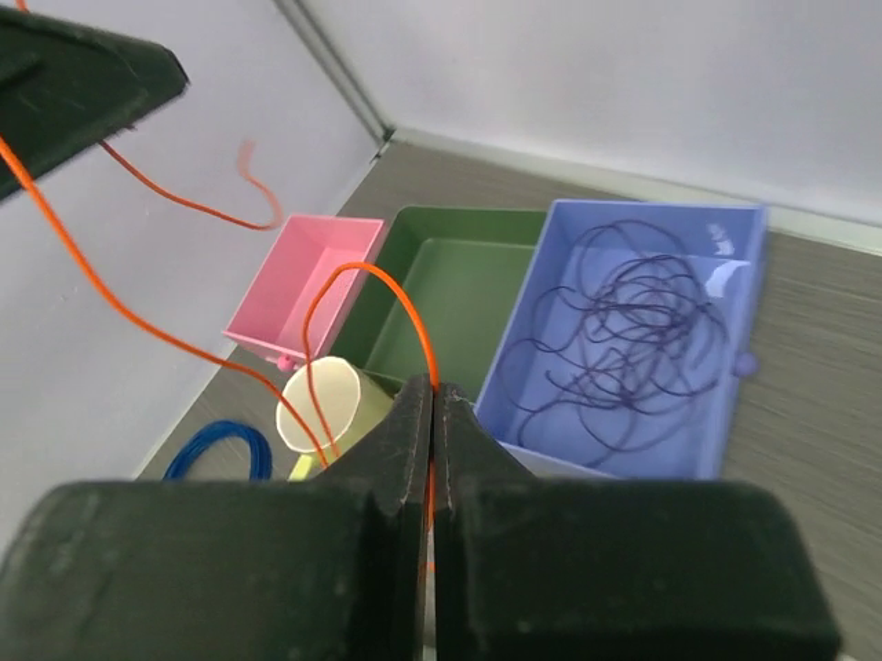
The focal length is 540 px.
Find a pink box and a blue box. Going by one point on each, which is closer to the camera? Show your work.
Pink box: at (313, 244), depth ≈ 67.5 cm
Blue box: at (556, 412), depth ≈ 45.7 cm
Compare the depths: 45.7 < 67.5
Closer: blue box
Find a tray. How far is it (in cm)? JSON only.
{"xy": [460, 260], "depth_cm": 58.8}
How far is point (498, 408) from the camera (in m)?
0.439
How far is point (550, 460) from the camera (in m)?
0.371
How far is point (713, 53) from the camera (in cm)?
39.0
